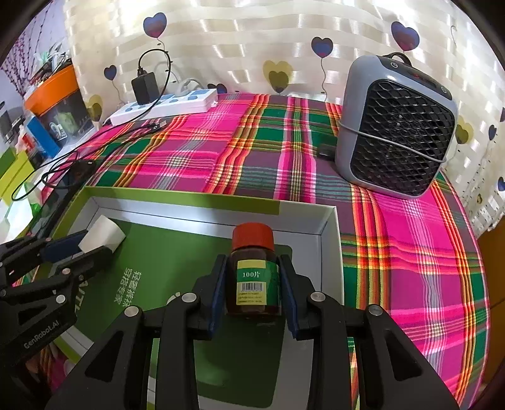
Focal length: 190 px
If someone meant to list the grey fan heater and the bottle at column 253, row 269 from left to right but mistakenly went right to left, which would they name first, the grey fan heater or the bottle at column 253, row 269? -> The grey fan heater
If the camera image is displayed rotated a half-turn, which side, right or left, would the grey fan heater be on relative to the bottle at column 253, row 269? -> Left
